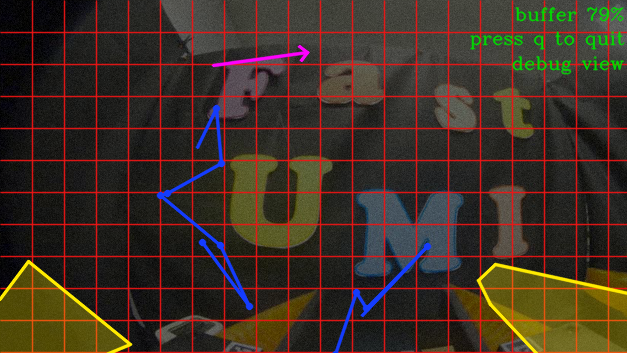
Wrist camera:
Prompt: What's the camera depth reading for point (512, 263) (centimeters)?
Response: 61.1

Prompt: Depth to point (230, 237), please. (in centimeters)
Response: 76.4

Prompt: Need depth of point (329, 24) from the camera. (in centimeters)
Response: 188.3

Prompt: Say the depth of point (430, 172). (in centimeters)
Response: 74.8

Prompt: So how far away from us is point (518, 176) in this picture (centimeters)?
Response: 69.5

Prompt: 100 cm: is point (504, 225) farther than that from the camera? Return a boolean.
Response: false

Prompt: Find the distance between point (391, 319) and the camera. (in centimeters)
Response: 63.4

